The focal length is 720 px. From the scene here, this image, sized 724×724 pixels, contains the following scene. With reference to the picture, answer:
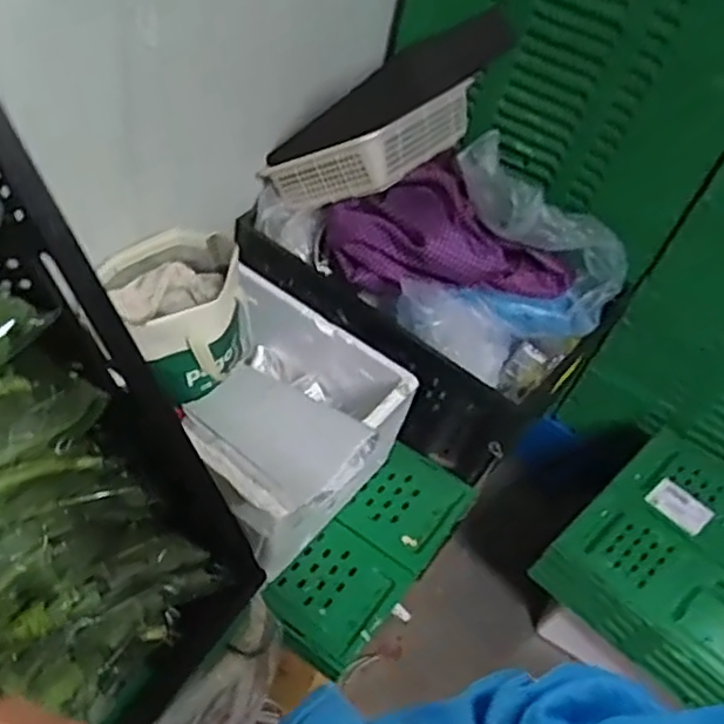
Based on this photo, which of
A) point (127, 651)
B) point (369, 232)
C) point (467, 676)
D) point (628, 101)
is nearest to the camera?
point (127, 651)

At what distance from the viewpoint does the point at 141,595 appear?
0.591 m

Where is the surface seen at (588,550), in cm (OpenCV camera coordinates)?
(37.1, 32.7, 126.6)

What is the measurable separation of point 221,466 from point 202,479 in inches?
11.68

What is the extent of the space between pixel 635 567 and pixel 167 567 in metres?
0.907

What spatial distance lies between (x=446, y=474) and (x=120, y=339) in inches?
29.90

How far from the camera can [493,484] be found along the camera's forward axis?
1.613 m

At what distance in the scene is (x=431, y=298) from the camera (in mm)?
1148

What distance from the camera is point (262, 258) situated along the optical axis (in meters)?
1.295

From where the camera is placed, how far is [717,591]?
1233 millimetres

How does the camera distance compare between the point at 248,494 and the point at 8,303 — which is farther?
the point at 248,494

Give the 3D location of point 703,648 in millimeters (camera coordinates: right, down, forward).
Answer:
(509, 445, 1157)

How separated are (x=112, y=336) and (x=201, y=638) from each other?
0.311 m

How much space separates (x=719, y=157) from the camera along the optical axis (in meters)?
1.261

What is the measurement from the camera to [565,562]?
4.111 ft

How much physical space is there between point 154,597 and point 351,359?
0.565 meters

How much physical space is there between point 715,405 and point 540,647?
55.9 centimetres

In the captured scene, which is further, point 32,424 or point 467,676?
point 467,676

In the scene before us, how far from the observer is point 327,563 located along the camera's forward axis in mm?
1066

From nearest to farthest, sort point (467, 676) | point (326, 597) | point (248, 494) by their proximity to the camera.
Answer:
point (248, 494) < point (326, 597) < point (467, 676)

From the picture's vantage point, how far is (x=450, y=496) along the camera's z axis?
46.18 inches

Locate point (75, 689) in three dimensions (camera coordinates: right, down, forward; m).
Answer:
(-0.231, 0.265, 0.522)
